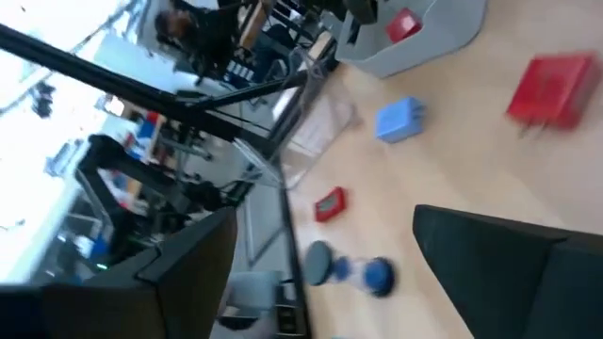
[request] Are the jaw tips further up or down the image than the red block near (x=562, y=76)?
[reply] Down.
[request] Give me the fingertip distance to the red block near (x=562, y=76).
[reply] Approximately 26.2 cm.
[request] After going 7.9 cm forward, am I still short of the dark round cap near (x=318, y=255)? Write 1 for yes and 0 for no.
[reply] 1
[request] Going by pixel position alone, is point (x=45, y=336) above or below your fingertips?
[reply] Below.
